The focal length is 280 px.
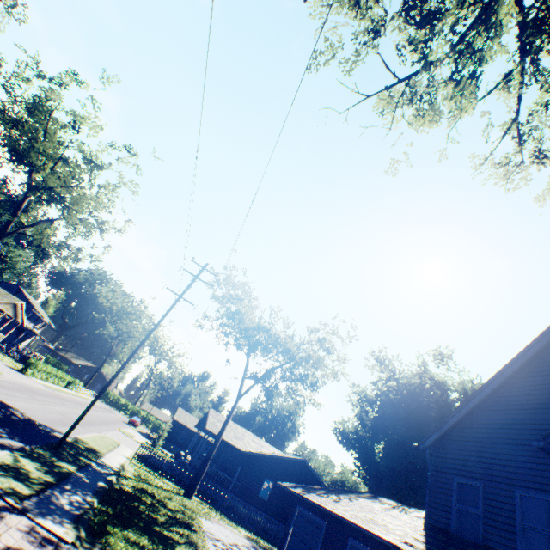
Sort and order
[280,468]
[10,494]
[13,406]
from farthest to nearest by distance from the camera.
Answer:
[280,468], [13,406], [10,494]

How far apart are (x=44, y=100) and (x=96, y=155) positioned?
19.7ft

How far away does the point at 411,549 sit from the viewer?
27.6ft

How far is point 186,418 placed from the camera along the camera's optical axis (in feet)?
175

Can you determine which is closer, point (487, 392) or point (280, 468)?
point (487, 392)

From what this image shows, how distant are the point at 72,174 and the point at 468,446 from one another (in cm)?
3416

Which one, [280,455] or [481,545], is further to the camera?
[280,455]

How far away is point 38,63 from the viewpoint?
21719 mm

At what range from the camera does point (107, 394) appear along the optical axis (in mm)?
75500

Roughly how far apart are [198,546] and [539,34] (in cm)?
1976

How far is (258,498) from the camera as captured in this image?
26.4 meters

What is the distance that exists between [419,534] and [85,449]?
54.1 feet

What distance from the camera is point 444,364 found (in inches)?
1515

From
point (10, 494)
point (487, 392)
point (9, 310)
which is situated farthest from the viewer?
point (9, 310)

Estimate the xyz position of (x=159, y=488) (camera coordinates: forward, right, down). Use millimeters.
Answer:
(16750, -7040, 13007)

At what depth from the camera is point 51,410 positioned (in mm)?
20984

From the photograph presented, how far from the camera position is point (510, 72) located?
7.89 m

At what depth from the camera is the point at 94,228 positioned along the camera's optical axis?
106 ft

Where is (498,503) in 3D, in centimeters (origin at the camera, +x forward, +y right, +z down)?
(820, 665, 680)

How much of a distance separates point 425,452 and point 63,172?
35.4m

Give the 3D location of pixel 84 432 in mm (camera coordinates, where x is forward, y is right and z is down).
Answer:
(20406, -14125, 11702)

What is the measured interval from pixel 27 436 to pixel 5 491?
23.2 ft
